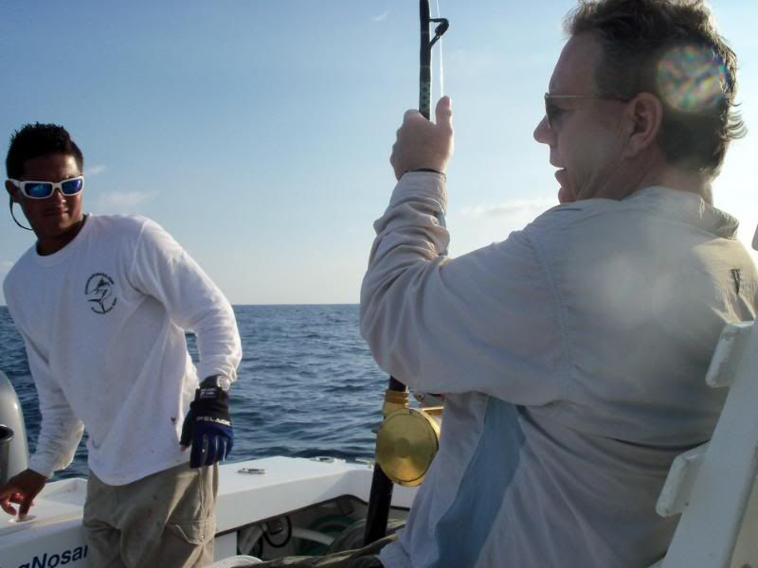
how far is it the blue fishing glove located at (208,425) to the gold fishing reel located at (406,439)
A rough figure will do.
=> Roughly 0.7 m.
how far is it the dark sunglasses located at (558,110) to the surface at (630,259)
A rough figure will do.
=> Roughly 0.3 m.
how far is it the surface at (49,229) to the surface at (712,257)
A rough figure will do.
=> Roughly 1.6 m.
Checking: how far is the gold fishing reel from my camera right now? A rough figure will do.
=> Roughly 1.6 m.
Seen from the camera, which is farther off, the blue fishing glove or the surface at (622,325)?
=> The blue fishing glove.
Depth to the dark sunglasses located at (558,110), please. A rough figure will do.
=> Roughly 1.4 m.
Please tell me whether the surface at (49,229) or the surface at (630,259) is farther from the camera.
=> The surface at (49,229).
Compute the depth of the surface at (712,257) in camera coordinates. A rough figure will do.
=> Roughly 1.3 m.
